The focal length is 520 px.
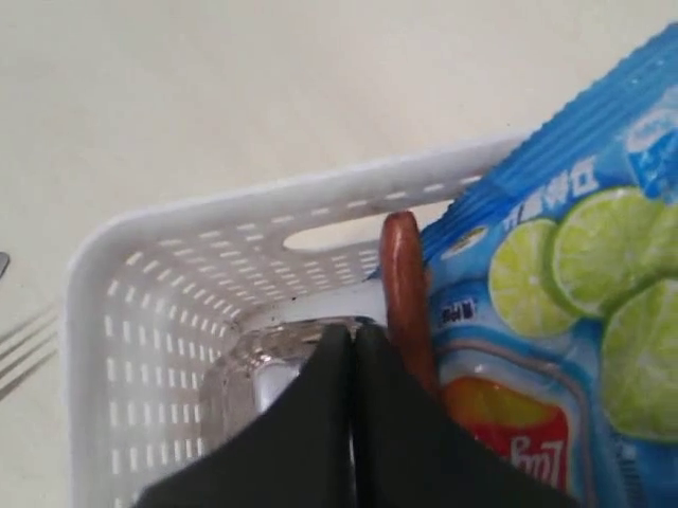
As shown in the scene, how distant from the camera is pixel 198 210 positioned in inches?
4.54

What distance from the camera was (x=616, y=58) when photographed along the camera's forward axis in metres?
0.21

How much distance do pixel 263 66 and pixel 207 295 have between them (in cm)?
11.2

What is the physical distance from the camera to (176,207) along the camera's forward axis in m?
0.12

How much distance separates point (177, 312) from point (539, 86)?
0.532ft

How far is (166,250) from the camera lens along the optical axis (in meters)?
0.13

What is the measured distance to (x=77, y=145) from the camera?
0.22 m

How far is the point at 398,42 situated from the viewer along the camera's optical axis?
221mm

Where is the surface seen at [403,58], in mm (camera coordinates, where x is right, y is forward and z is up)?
(27, 219, 73)

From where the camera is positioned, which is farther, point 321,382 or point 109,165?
point 109,165

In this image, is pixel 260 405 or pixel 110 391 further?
pixel 260 405

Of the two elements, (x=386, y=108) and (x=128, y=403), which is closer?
(x=128, y=403)

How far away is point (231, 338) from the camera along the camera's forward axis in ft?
0.62

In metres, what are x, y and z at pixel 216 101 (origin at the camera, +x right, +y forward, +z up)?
(-0.052, 0.222, 0.056)

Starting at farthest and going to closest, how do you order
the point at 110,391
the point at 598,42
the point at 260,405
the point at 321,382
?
the point at 598,42
the point at 260,405
the point at 110,391
the point at 321,382

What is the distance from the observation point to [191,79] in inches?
8.91

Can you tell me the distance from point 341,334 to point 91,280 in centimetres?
5.7

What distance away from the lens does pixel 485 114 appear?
20.9 centimetres

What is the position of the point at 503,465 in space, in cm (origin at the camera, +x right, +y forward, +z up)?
(2.0, 6.5, -2.9)

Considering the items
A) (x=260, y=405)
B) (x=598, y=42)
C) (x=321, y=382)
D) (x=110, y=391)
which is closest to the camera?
(x=321, y=382)

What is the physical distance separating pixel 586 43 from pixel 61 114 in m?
0.22

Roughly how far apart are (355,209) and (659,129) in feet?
0.21

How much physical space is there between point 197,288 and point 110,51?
0.14 m
